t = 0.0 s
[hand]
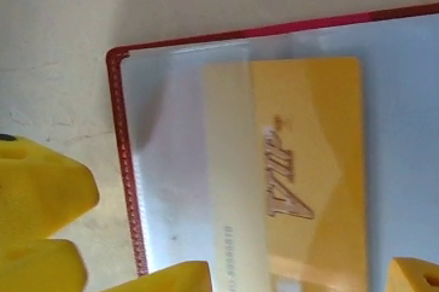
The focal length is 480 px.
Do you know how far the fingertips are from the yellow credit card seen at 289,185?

I estimate 0.058 m.

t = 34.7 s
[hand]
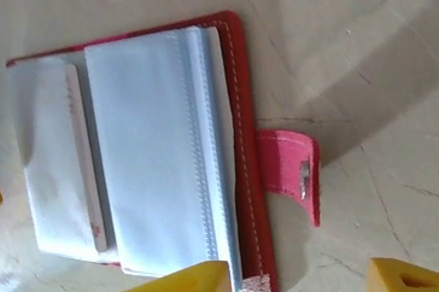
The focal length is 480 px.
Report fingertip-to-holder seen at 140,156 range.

Roughly 0.111 m.

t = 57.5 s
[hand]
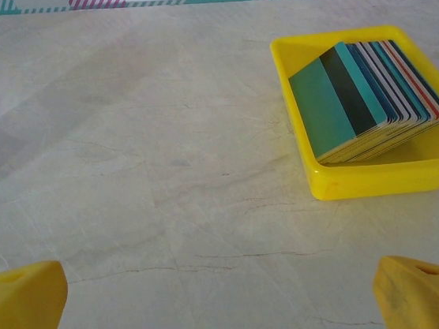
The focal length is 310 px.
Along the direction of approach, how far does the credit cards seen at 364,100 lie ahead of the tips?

Close to 0.118 m.

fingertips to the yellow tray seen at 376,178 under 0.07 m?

no

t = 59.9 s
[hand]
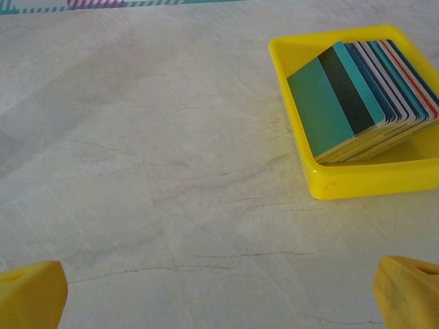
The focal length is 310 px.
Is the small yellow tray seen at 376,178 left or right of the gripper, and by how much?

0.086 m to the right, more or less.

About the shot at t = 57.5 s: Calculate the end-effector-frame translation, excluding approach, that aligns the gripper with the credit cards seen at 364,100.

Move 0.090 m to the right and 0.022 m up.

